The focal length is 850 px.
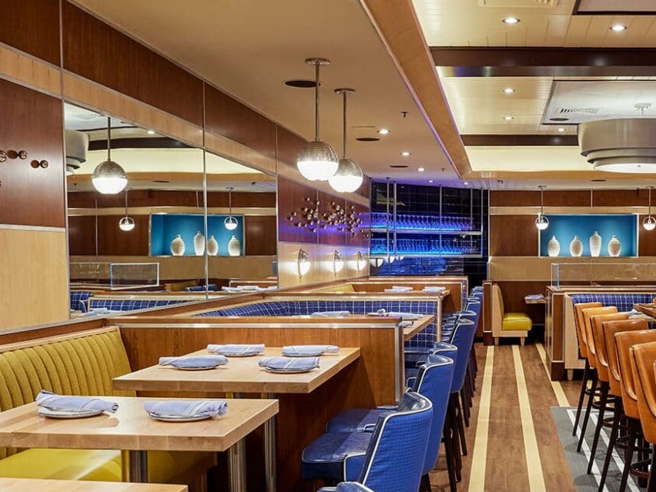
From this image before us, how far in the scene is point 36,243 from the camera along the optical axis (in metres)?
4.72

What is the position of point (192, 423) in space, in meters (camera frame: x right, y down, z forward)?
(-0.41, 0.56, 2.73)

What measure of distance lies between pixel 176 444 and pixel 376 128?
267 inches

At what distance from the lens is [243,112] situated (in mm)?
8019

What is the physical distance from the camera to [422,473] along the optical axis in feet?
9.14

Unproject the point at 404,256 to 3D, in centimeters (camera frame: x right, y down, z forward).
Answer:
(150, 20, 1651)

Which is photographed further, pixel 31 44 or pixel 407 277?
pixel 407 277

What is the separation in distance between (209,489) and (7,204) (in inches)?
70.0

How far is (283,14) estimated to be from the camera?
195 inches

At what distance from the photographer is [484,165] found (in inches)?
610

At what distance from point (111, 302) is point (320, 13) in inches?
87.8

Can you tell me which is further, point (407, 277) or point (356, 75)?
point (407, 277)

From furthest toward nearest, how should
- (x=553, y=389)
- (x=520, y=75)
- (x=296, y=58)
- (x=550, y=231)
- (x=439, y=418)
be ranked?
(x=550, y=231)
(x=553, y=389)
(x=520, y=75)
(x=296, y=58)
(x=439, y=418)

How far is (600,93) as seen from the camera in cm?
828

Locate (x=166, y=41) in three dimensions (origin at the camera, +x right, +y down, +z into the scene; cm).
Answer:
(-97, -126, 582)

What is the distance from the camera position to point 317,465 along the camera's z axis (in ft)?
11.5

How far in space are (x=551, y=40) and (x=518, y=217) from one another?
8.83m

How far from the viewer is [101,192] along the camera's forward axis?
5408 millimetres

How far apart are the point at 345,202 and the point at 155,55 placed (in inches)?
259

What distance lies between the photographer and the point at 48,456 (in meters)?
3.85

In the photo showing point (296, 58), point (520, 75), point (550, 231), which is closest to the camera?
point (296, 58)

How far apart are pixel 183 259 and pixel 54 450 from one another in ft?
9.21

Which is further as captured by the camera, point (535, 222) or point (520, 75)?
point (535, 222)
